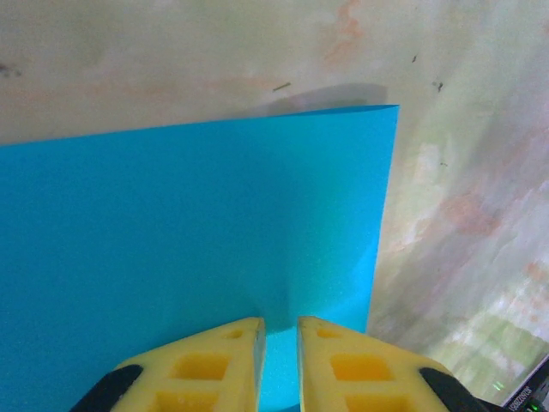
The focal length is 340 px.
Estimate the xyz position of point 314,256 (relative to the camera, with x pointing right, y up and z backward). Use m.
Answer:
(0.011, -0.013, -0.090)

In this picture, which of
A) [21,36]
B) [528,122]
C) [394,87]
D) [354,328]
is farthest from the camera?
[528,122]

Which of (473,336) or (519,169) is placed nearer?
(519,169)

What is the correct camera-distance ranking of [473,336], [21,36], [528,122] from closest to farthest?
1. [21,36]
2. [528,122]
3. [473,336]

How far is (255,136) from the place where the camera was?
0.069m

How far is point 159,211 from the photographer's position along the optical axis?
0.063m

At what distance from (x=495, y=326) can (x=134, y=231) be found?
0.254 meters

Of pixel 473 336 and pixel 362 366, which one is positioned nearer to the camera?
pixel 362 366

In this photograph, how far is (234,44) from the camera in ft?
0.207

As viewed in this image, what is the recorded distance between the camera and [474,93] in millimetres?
116

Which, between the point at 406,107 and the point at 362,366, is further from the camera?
the point at 406,107

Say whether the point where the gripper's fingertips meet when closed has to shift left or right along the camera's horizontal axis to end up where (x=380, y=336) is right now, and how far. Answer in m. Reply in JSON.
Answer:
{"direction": "right", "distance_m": 0.042}

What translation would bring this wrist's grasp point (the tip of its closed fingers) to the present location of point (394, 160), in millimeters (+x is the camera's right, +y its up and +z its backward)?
(35, 44, -7)

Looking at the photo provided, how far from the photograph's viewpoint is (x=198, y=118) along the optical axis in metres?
0.064

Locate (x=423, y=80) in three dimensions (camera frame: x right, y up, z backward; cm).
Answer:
(4.3, 3.7, -9.8)

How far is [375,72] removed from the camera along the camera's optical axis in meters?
0.086

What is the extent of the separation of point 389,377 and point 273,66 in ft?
0.217

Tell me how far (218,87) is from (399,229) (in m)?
0.082

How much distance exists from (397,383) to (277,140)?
0.169 ft

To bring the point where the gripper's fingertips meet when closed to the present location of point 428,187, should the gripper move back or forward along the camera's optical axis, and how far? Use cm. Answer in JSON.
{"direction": "forward", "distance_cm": 2.4}

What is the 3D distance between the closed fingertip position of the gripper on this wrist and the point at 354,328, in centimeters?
3.4

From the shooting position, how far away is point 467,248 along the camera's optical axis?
15.6 centimetres

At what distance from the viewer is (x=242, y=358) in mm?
68

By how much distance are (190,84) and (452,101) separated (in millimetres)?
89

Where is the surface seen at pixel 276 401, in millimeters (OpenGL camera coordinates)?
(1, -61, -105)

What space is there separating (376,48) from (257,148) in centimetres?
4.2

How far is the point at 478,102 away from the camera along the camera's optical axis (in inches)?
4.68
